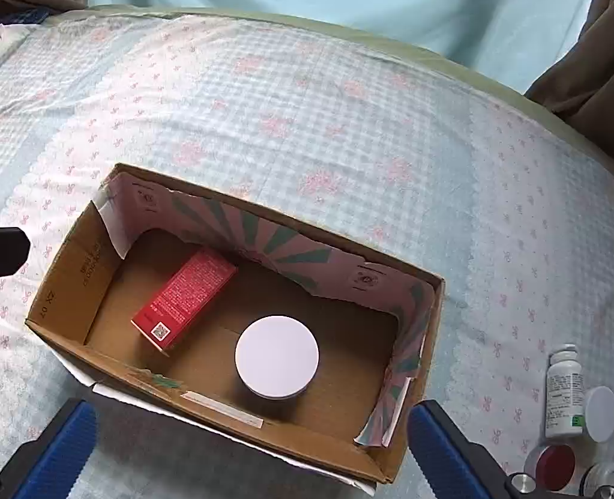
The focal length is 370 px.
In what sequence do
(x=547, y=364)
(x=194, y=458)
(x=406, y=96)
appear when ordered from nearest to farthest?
(x=194, y=458) → (x=547, y=364) → (x=406, y=96)

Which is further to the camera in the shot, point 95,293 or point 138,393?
point 95,293

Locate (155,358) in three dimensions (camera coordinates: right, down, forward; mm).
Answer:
(-144, 102, 319)

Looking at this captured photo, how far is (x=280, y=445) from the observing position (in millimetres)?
217

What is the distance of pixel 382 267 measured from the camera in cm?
29.7

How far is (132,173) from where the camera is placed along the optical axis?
306 millimetres

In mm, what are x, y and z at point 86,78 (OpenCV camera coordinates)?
(-365, -317, 510)

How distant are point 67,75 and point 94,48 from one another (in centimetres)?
8.8

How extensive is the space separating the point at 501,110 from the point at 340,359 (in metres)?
0.52

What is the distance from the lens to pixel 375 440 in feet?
0.86

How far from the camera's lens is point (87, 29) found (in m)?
0.59

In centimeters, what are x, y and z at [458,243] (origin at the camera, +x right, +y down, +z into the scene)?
(18.3, -1.2, 41.7)

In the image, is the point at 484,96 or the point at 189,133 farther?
the point at 484,96

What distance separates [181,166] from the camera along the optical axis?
0.43 m

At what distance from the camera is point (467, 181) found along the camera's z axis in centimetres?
46.6

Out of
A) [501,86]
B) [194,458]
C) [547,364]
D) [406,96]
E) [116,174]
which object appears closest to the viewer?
[194,458]

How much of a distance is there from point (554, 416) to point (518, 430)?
1.83 inches

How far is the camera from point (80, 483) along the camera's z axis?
0.25m

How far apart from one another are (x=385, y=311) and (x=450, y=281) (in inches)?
3.65

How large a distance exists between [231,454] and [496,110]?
642 millimetres

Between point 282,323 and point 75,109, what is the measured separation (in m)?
0.48

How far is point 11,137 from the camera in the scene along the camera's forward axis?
44.3 centimetres

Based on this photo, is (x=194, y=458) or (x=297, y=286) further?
(x=297, y=286)
